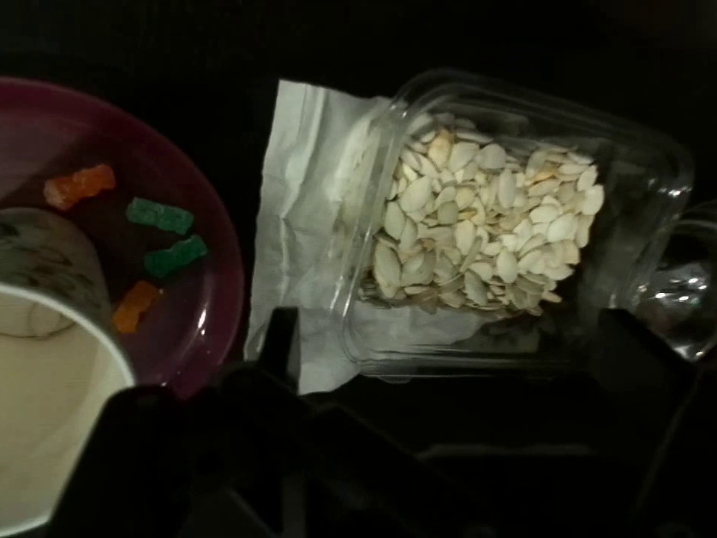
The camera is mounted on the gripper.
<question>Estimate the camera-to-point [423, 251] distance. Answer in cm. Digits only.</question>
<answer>29.1</answer>
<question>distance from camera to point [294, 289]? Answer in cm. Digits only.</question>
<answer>28.6</answer>
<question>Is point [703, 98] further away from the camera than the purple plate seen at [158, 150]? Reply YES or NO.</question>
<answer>YES</answer>
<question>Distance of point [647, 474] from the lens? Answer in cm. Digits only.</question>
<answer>8.1</answer>
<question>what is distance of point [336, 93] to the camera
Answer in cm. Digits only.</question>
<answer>25.6</answer>
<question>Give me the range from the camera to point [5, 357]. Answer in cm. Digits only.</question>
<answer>23.4</answer>
